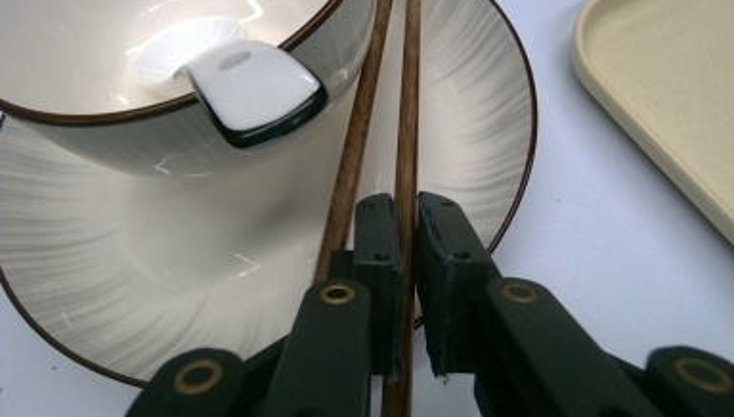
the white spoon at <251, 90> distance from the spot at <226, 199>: 9.3 cm.
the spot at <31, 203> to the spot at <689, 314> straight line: 21.6 cm.
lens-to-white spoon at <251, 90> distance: 6.4 cm.
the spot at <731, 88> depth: 15.4 cm.
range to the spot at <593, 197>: 14.4 cm.
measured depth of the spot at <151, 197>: 15.3 cm.
